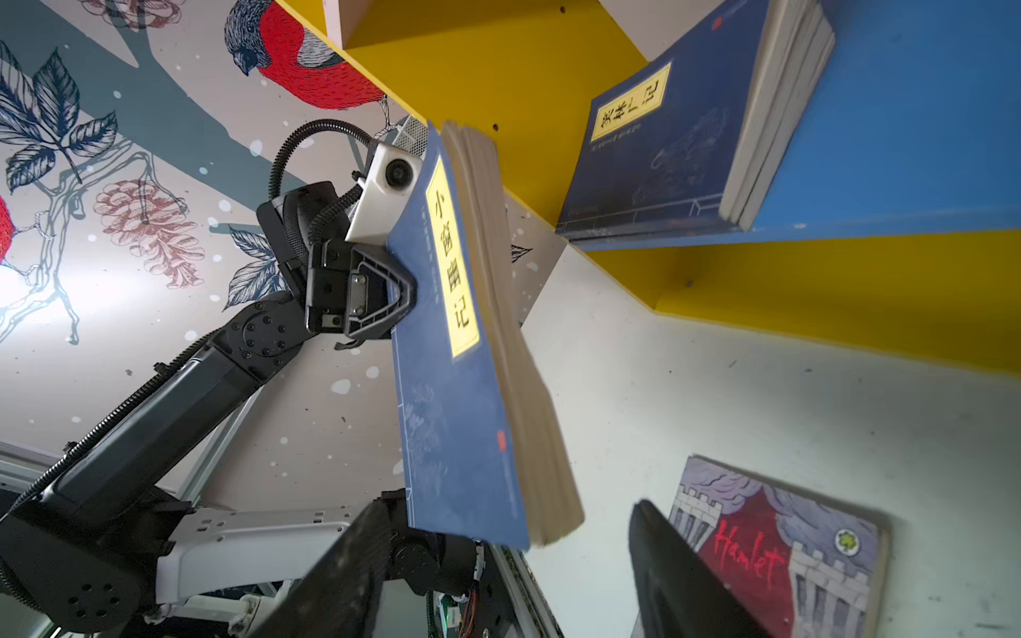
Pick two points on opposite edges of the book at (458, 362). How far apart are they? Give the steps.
Real size ≈ 18.2 cm
Edges: (416, 184), (502, 544)
Apparent size = √((502 − 416)² + (544 − 184)²) = 370 px
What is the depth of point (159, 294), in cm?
57.8
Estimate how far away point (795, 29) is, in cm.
19.8
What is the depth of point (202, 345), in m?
0.31
